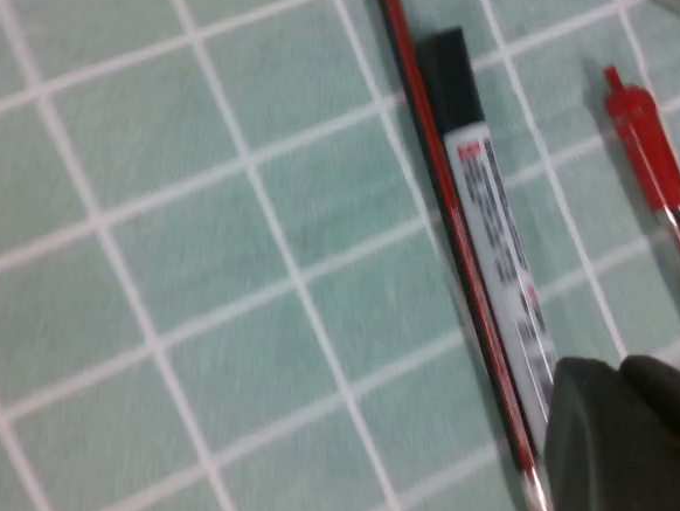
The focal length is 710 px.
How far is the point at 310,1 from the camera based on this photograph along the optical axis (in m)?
0.209

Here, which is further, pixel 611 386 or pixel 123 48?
pixel 123 48

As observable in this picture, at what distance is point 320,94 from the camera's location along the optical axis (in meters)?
0.209

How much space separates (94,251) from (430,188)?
0.099 meters

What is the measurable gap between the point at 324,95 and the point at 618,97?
0.095m

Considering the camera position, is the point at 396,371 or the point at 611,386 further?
the point at 396,371

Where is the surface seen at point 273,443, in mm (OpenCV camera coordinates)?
(-19, 54, 204)

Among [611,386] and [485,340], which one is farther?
[485,340]

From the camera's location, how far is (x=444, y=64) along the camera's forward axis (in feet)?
0.699

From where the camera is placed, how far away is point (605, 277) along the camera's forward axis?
0.224 meters

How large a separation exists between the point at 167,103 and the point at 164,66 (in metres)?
0.010

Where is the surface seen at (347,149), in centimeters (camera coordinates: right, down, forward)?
(0.2, -3.2, 21.0)

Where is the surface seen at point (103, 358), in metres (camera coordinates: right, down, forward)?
(-0.065, 0.028, 0.194)

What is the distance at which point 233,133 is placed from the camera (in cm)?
20.3

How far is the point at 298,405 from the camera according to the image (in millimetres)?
206

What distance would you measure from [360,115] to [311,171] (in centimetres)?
2.3

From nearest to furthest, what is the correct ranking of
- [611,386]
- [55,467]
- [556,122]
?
[611,386] → [55,467] → [556,122]

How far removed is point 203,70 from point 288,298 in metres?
0.069

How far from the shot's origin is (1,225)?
0.189 meters

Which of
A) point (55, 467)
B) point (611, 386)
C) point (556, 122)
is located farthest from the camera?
point (556, 122)

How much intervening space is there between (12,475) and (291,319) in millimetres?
85

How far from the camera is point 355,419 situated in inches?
8.23

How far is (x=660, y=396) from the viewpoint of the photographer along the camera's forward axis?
0.098 metres
